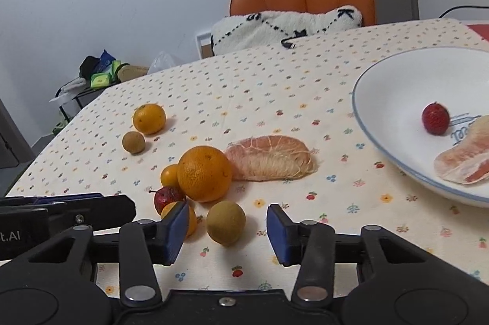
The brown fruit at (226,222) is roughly 2.5 centimeters across.
